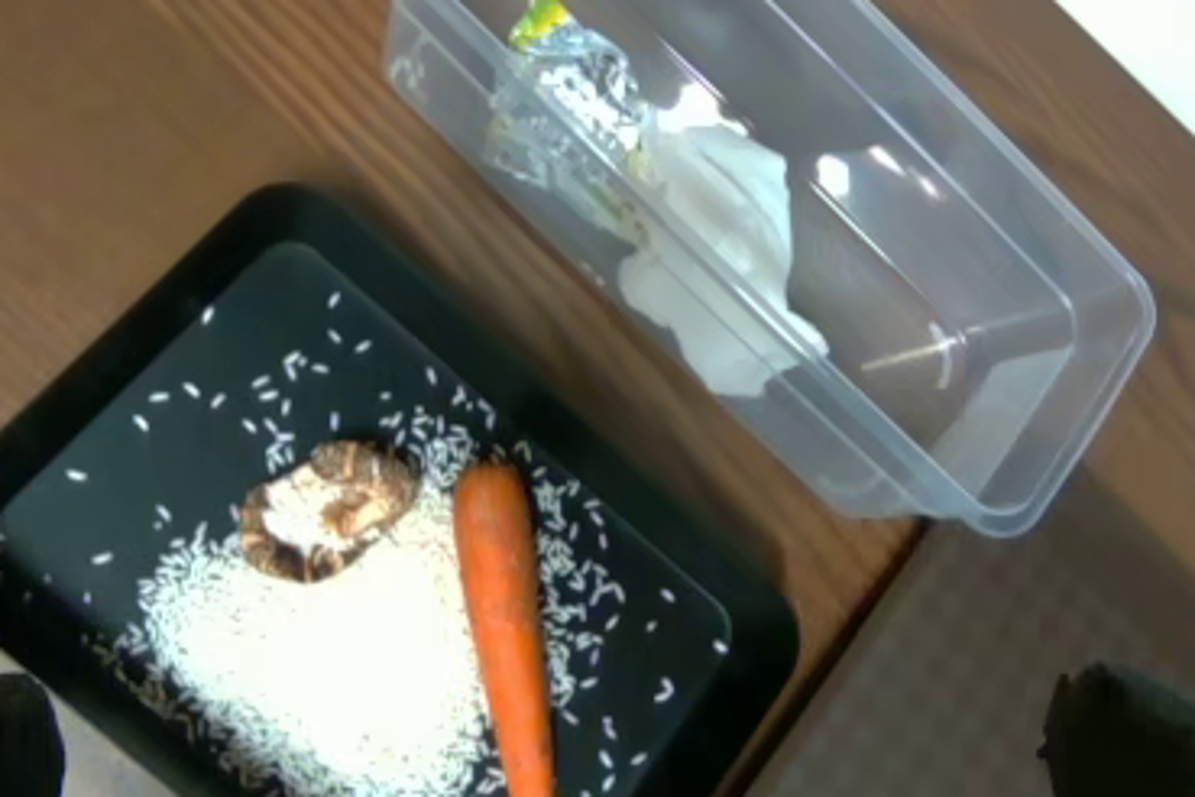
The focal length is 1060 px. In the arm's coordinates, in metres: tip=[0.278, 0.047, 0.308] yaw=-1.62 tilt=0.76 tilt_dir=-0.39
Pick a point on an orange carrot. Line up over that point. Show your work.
Orange carrot: pixel (497, 542)
Where the gripper would land: (297, 643)
Offset right in the image ≈ 0.067 m
Offset up in the image ≈ 0.036 m
Image right, in the arm's axes = (cos(yaw), sin(yaw)) = (cos(-1.62), sin(-1.62)) = (-0.049, -0.999)
Image up, in the arm's axes = (-sin(yaw), cos(yaw)) = (0.999, -0.049)
Move = offset right * image right + offset up * image up = 0.067 * (-0.049, -0.999) + 0.036 * (0.999, -0.049) = (0.033, -0.069) m
New position = tip + move = (0.278, 0.047) + (0.033, -0.069) = (0.311, -0.022) m
Length of the move = sqrt(0.033^2 + (-0.069)^2) = 0.076 m
Lined up already (within 0.02 m)? 0.076 >= 0.02, so no
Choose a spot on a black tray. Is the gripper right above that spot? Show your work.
Black tray: pixel (296, 273)
Where the gripper would land: (297, 643)
Offset right in the image ≈ -0.010 m
Offset up in the image ≈ 0.141 m
Image right, in the arm's axes = (cos(yaw), sin(yaw)) = (cos(-1.62), sin(-1.62)) = (-0.049, -0.999)
Image up, in the arm's axes = (-sin(yaw), cos(yaw)) = (0.999, -0.049)
Move = offset right * image right + offset up * image up = -0.010 * (-0.049, -0.999) + 0.141 * (0.999, -0.049) = (0.141, 0.003) m
New position = tip + move = (0.278, 0.047) + (0.141, 0.003) = (0.419, 0.050) m
Length of the move = sqrt(0.141^2 + 0.003^2) = 0.141 m
Lined up (within 0.02 m)? 0.141 >= 0.02, so no
